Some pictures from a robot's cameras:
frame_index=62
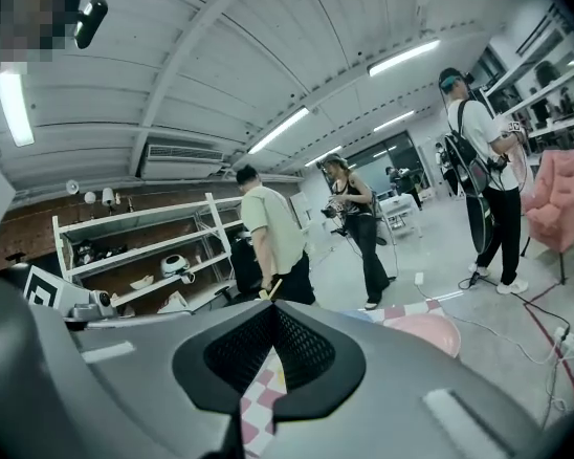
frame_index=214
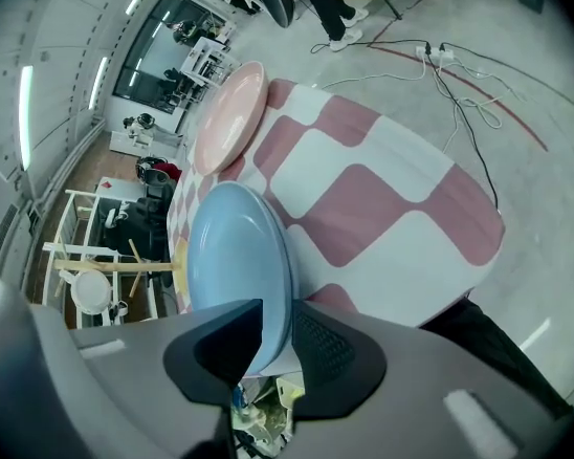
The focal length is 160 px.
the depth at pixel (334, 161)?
Estimated at 0.15 metres.

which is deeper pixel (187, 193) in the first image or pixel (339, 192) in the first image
I'd go with pixel (187, 193) in the first image.

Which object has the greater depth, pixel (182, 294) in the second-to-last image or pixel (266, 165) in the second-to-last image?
Probably pixel (266, 165) in the second-to-last image.

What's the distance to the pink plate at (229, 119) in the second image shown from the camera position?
0.30 metres or so.

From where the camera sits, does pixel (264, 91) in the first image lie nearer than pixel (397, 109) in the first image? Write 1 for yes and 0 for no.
1

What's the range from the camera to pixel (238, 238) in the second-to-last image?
2.74 metres from the camera.

